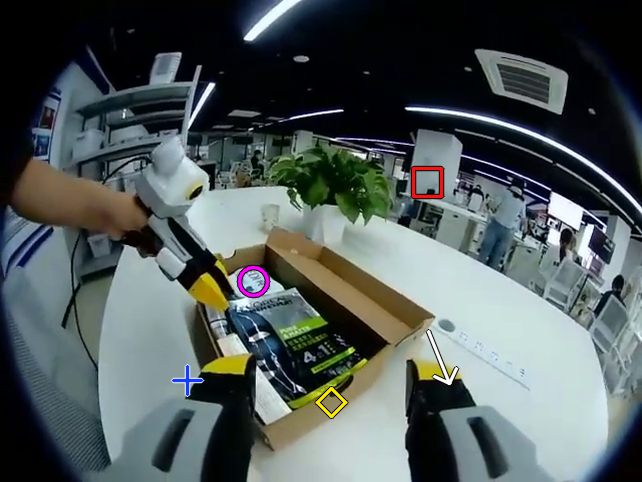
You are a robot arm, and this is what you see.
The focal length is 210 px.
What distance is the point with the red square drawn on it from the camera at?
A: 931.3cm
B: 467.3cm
B

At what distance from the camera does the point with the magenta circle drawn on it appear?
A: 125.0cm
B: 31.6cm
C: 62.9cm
B

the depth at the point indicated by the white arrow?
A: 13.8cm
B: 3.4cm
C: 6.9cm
C

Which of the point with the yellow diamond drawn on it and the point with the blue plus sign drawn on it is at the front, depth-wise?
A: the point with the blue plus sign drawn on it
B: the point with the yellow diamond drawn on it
B

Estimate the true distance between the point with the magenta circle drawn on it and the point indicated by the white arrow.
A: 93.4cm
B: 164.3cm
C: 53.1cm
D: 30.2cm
D

